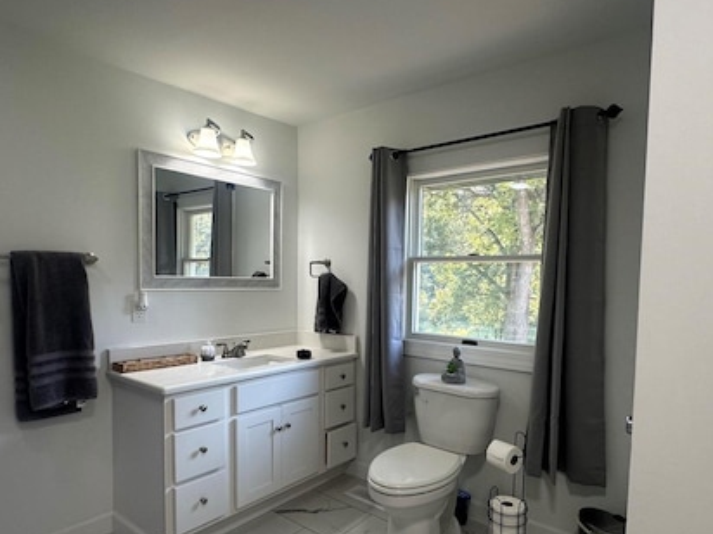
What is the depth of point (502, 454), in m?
2.014
